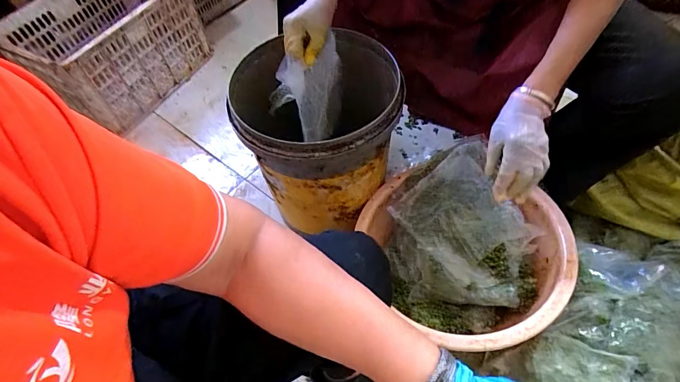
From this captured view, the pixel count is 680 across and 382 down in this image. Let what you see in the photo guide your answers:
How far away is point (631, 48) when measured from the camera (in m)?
0.57

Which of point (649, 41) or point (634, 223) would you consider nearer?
point (649, 41)

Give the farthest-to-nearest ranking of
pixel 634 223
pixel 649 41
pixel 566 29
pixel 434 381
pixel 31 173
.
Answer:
1. pixel 634 223
2. pixel 566 29
3. pixel 649 41
4. pixel 434 381
5. pixel 31 173

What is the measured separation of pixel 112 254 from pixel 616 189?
0.93 m

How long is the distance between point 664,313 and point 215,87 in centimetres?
123.1

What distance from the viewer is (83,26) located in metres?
1.14

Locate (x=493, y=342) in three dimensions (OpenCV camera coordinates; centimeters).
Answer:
(23.6, 23.4, 58.0)

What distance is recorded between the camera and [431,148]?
3.414 feet

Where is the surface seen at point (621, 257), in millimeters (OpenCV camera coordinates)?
(528, 125, 709)

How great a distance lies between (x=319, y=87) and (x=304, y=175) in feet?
0.53

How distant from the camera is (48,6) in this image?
43.62 inches

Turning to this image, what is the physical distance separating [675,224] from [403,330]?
0.80 m

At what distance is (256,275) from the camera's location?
300mm

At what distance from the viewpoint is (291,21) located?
62.8 centimetres

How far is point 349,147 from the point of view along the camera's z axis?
23.65 inches

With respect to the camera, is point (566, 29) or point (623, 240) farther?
point (623, 240)

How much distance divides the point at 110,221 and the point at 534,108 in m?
0.59

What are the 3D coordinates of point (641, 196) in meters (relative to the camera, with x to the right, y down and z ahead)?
(0.613, 0.011, 0.767)

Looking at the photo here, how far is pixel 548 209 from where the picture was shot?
716mm

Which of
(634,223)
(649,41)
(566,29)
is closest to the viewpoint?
(649,41)

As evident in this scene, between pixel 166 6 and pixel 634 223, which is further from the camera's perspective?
pixel 166 6

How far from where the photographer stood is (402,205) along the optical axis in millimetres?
734

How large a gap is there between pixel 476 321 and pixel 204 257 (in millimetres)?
579
